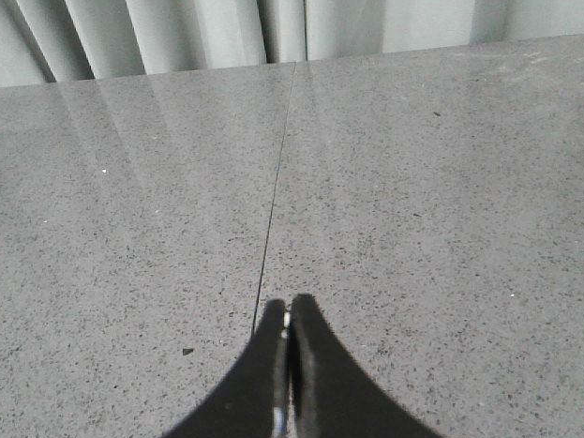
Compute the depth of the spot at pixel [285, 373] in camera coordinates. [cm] approximately 8.1 cm
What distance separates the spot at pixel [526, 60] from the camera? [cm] approximately 57.8 cm
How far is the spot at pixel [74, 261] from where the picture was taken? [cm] approximately 38.8 cm
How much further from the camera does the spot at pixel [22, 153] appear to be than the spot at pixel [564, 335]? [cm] approximately 26.3 cm
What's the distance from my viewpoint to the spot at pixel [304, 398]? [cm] approximately 7.6 cm
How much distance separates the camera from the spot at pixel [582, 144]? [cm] approximately 43.0 cm
